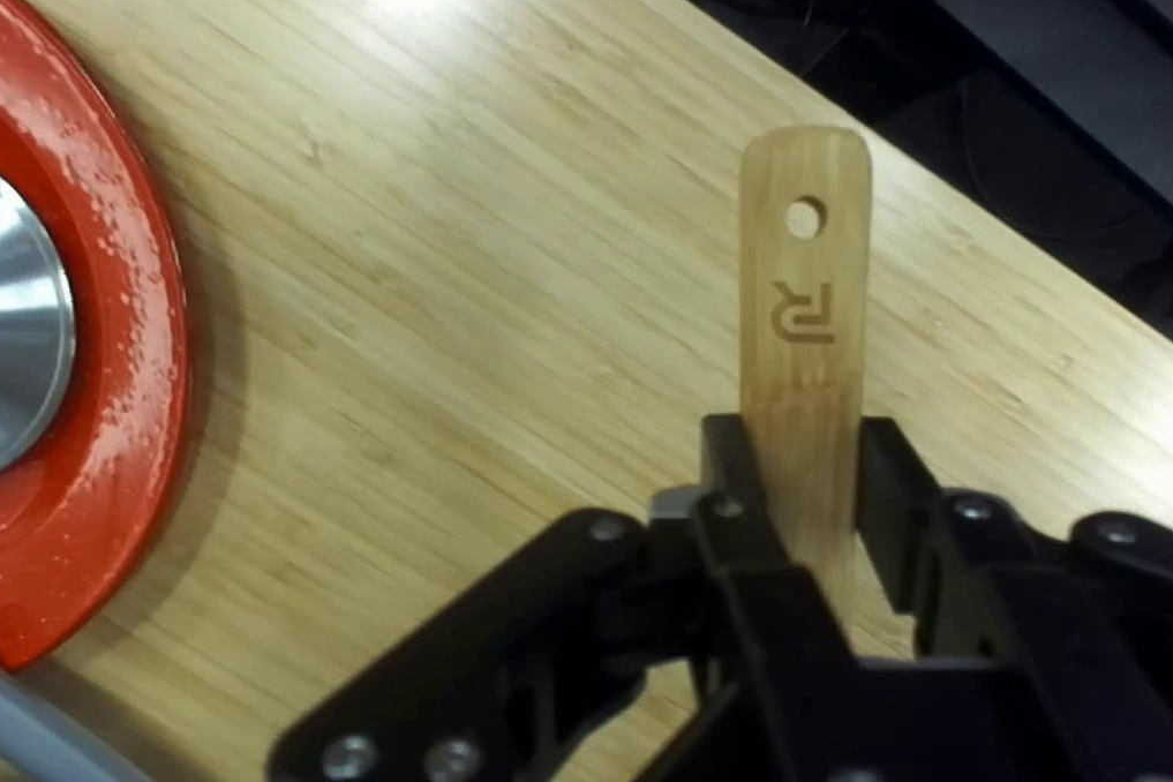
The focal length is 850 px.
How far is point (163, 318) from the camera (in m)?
0.263
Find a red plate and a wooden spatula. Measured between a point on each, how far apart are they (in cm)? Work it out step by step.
Red plate: pixel (32, 538), depth ~ 27.9 cm
Wooden spatula: pixel (806, 163), depth ~ 15.3 cm
Difference across the image ~ 25.0 cm
Depth difference = 27.9 - 15.3 = 12.6 cm
Total distance = sqrt(difference across the image**2 + depth difference**2) = sqrt(25.0**2 + 12.6**2) = 28.0 cm
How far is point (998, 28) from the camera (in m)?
0.327
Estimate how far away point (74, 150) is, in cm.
25.8
